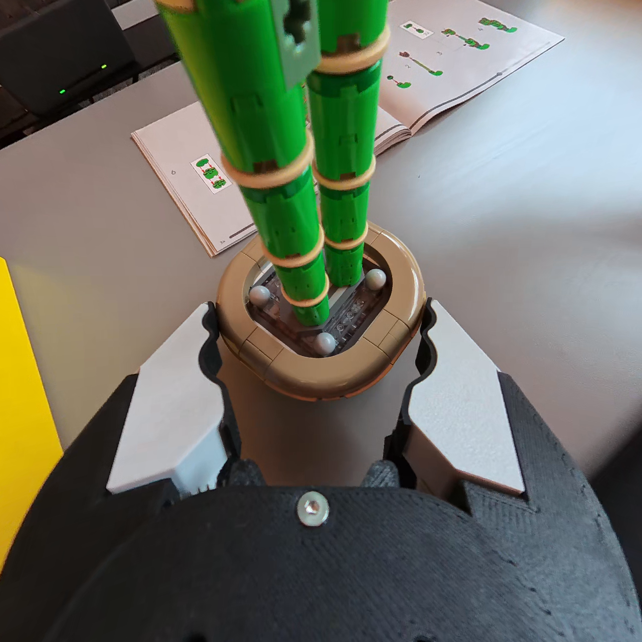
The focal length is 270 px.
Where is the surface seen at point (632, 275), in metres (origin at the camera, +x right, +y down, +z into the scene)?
(0.198, -0.029, 0.171)

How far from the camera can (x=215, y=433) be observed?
68 millimetres

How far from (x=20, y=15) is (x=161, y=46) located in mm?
120

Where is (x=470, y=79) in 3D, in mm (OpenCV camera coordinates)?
(138, -223, 249)

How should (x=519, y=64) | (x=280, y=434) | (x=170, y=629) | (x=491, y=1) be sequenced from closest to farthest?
(x=170, y=629) → (x=280, y=434) → (x=519, y=64) → (x=491, y=1)

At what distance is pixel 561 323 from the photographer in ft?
0.540

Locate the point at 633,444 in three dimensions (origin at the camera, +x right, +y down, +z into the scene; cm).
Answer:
(15.7, 6.2, 13.6)

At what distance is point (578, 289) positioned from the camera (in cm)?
17.1

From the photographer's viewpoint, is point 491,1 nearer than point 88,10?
No

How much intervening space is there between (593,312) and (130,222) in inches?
13.28

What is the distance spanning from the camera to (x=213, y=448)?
68 millimetres

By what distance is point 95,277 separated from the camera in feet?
0.674

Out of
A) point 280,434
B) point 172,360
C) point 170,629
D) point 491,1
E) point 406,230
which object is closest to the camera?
point 170,629

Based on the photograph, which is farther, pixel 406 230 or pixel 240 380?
pixel 406 230

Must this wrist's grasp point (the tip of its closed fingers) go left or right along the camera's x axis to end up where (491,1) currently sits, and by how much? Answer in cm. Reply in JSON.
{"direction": "right", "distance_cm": 18.5}

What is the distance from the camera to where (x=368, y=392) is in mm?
160

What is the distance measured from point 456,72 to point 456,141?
92mm

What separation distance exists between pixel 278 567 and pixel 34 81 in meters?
0.445

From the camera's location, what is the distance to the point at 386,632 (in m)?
0.038

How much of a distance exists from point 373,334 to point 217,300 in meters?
0.075

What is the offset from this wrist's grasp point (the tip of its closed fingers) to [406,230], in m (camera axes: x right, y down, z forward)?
(0.063, -0.052, 0.045)

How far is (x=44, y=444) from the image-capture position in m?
0.151

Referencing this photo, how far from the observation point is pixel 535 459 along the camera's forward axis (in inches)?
2.43

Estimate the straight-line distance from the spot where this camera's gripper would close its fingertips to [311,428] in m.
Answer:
0.076

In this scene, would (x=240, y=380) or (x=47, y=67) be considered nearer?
(x=240, y=380)

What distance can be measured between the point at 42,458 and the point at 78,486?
0.138 meters

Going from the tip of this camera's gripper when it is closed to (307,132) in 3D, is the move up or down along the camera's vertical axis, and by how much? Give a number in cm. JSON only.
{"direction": "up", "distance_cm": 2.0}
